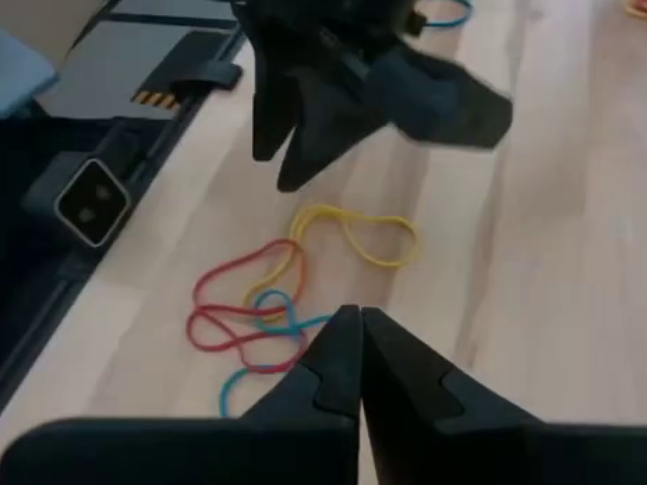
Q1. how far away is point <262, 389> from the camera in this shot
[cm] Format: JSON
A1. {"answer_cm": 22.6}

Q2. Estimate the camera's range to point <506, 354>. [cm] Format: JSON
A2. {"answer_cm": 21.9}

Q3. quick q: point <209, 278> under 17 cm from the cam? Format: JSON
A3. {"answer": false}

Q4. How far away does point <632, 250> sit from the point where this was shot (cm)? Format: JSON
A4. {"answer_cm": 23.9}

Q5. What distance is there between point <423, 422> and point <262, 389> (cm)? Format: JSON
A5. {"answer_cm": 17.5}

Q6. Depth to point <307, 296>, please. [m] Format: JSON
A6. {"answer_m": 0.252}

